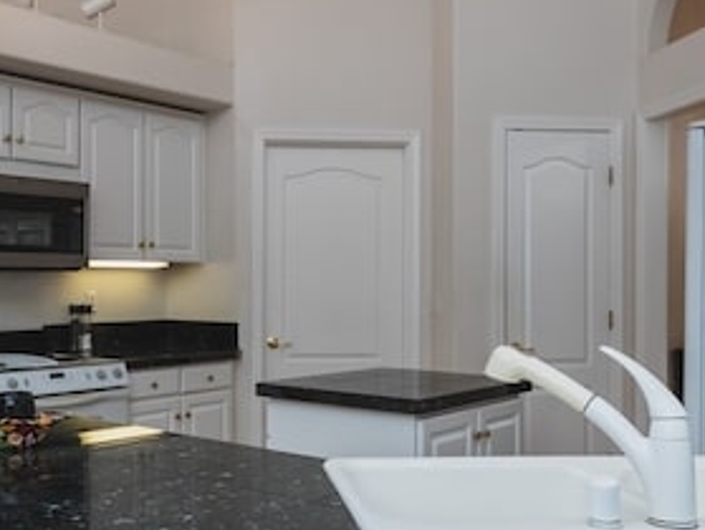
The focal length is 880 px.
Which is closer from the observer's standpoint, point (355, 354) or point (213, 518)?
point (213, 518)

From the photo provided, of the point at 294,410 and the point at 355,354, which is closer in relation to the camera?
the point at 294,410

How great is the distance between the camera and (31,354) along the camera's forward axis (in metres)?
4.15

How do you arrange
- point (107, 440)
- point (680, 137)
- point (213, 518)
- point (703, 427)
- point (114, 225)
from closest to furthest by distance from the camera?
point (213, 518), point (107, 440), point (703, 427), point (114, 225), point (680, 137)

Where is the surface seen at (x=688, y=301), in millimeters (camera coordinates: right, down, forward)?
(1047, 119, 2744)

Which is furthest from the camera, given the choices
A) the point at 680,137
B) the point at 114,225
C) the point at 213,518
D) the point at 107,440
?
the point at 680,137

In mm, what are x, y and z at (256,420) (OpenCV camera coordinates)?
(-507, 823, 4562)

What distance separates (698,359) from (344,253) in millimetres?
2311

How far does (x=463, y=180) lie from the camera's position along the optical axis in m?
4.36

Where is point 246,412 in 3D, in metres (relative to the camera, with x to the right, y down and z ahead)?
(-0.56, 0.78, 4.57)

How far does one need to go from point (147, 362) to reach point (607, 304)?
7.45ft

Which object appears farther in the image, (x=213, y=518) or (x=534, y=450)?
(x=534, y=450)

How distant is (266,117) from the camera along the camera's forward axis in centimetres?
466

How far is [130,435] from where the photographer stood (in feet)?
6.09

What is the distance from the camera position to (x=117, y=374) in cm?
380

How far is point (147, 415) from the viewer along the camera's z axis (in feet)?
13.4

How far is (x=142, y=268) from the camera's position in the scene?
4818mm

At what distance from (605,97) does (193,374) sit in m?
2.48

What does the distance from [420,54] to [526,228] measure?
1109mm

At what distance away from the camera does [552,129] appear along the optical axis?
4.41 meters

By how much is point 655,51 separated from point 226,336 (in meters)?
2.58

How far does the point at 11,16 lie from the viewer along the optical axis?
3.58m

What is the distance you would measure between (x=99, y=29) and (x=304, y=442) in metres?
2.45
